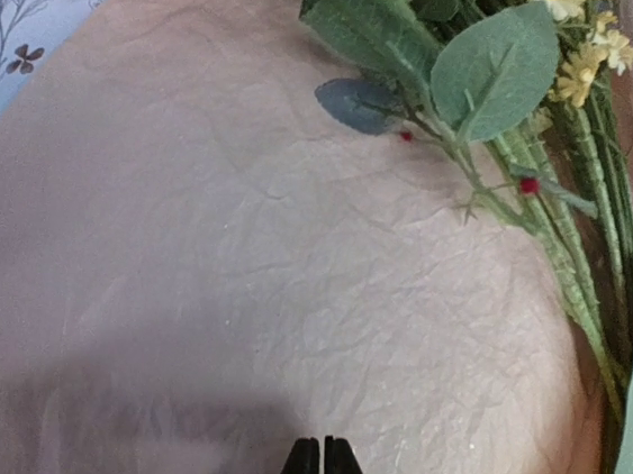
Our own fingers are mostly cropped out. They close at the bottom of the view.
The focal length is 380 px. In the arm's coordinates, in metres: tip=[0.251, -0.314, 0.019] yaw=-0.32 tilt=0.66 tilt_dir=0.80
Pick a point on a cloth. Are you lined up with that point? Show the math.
Cloth: pixel (215, 275)
Where the gripper would land if lowered straight down: (308, 439)
Error right in the image ≈ -0.026 m
Error up in the image ≈ 0.048 m
Image right, in the arm's axes = (cos(yaw), sin(yaw)) = (cos(-0.32), sin(-0.32)) = (0.949, -0.315)
Image up, in the arm's axes = (-sin(yaw), cos(yaw)) = (0.315, 0.949)
Move = error right × image right + error up × image up = -0.026 × (0.949, -0.315) + 0.048 × (0.315, 0.949) = (-0.010, 0.054) m
Goal = tip + move = (0.251, -0.314) + (-0.010, 0.054) = (0.241, -0.260) m
Length of the move = √((-0.010)² + 0.054²) = 0.055 m
Lined up (within 0.02 m)? 0.055 ≥ 0.02, so no
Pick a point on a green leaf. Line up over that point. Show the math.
Green leaf: pixel (495, 72)
Where the gripper would land if lowered straight down: (308, 439)
Error right in the image ≈ 0.030 m
Error up in the image ≈ 0.092 m
Image right, in the arm's axes = (cos(yaw), sin(yaw)) = (cos(-0.32), sin(-0.32)) = (0.949, -0.315)
Image up, in the arm's axes = (-sin(yaw), cos(yaw)) = (0.315, 0.949)
Move = error right × image right + error up × image up = 0.030 × (0.949, -0.315) + 0.092 × (0.315, 0.949) = (0.057, 0.078) m
Goal = tip + move = (0.251, -0.314) + (0.057, 0.078) = (0.308, -0.236) m
Length of the move = √(0.057² + 0.078²) = 0.097 m
Lined up to begin with (within 0.02 m)? 0.097 ≥ 0.02, so no
